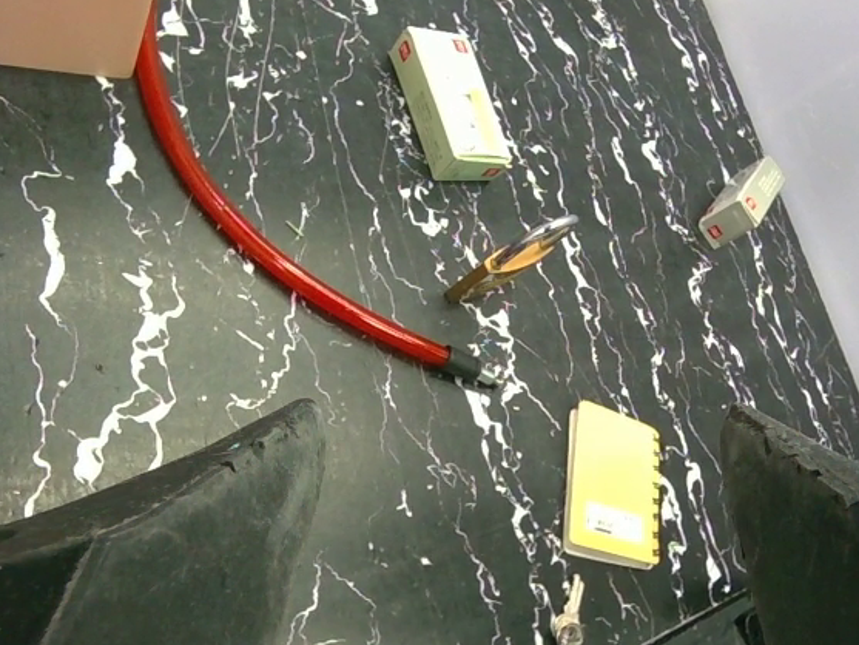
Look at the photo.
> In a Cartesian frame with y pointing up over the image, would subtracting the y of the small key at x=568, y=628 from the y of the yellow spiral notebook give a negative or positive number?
Positive.
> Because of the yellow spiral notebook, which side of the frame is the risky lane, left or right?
Right.
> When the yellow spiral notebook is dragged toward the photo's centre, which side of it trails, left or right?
Right.
